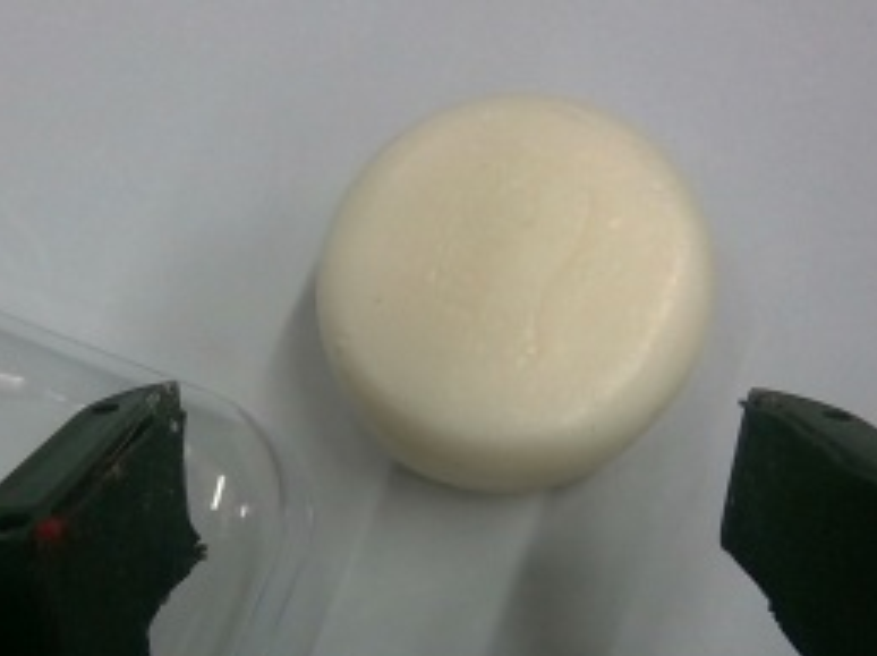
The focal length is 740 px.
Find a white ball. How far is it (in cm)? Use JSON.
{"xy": [514, 280], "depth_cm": 11.6}
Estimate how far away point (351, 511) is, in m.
0.146
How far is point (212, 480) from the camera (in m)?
0.151
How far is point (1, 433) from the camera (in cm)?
15.7
